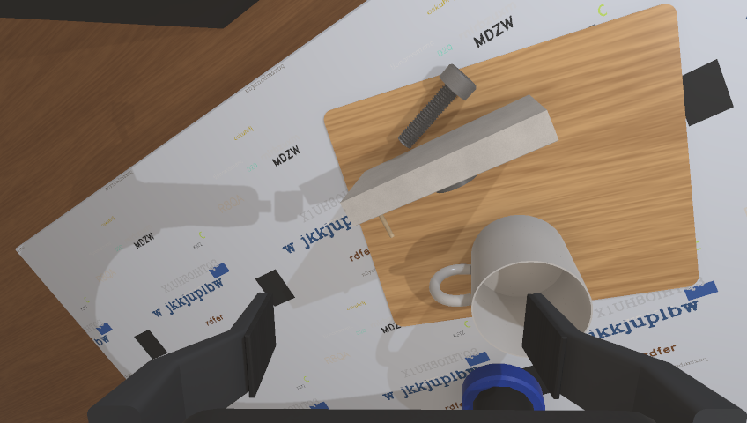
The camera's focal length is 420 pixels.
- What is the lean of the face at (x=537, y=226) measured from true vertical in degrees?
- 0 deg.
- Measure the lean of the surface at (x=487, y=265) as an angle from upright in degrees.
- 0 deg.
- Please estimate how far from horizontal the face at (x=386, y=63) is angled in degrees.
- 0 deg.
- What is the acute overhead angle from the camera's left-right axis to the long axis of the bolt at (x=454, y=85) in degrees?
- 51 deg.
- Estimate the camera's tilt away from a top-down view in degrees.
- 25 deg.
